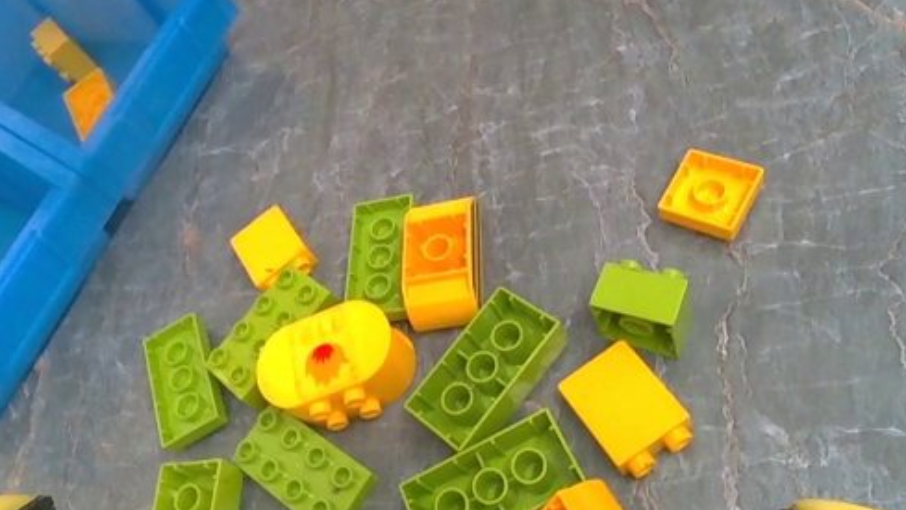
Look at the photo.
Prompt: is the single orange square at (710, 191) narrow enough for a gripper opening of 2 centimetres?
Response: No

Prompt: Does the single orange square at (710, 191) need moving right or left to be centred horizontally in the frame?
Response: Left

